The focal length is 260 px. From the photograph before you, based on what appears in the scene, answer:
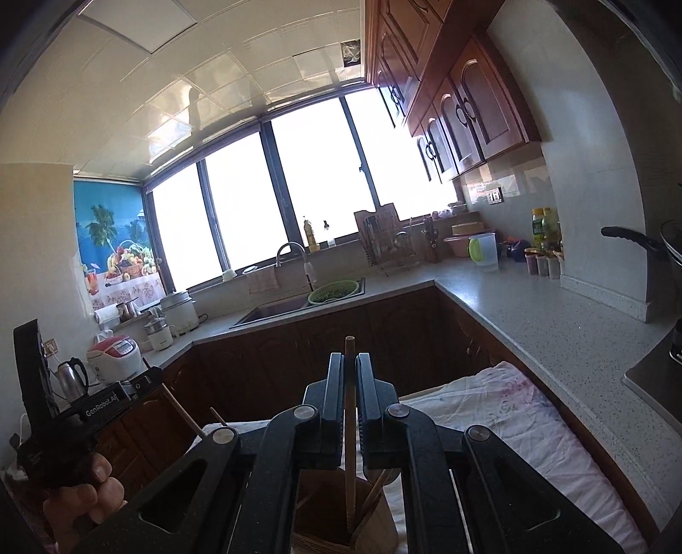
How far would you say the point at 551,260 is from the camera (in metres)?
0.692

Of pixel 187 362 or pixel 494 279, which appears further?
pixel 187 362

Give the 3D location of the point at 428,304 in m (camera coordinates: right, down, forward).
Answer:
(0.390, 0.058, 1.222)

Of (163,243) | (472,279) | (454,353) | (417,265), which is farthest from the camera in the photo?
(163,243)

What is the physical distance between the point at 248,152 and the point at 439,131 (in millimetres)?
1496

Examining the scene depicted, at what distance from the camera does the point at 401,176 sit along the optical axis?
1.789 metres

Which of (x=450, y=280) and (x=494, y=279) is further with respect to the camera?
(x=450, y=280)

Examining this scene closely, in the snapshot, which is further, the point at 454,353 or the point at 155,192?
the point at 155,192

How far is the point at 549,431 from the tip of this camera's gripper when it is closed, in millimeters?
398

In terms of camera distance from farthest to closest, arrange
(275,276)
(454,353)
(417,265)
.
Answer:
(275,276) → (417,265) → (454,353)

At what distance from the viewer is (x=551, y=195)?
30.79 inches

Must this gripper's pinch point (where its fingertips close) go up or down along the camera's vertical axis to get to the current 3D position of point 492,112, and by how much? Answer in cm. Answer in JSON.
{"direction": "up", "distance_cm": 64.4}

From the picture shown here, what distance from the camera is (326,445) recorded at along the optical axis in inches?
2.63

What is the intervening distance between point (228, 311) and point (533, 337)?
196.5 centimetres

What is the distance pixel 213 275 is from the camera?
2.047 meters

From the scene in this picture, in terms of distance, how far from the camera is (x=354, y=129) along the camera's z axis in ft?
5.656

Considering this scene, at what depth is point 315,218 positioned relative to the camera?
188.6 cm

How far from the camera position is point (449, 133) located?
1.006m

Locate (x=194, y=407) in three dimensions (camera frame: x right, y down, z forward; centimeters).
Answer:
(-86.8, 65.2, 121.3)

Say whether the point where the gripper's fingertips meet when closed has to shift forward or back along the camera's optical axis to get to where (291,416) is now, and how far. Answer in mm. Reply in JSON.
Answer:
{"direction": "back", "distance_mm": 57}

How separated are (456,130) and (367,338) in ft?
3.569

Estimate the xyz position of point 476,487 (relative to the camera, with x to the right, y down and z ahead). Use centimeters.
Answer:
(3.2, 4.9, 4.6)

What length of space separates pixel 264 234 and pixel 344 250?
0.693 meters

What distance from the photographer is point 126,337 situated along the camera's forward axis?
3.303ft

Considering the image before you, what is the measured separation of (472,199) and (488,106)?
3.556 feet

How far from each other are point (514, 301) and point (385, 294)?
649mm

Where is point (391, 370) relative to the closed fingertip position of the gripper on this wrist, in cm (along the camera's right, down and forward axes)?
(23.4, 36.9, 119.0)
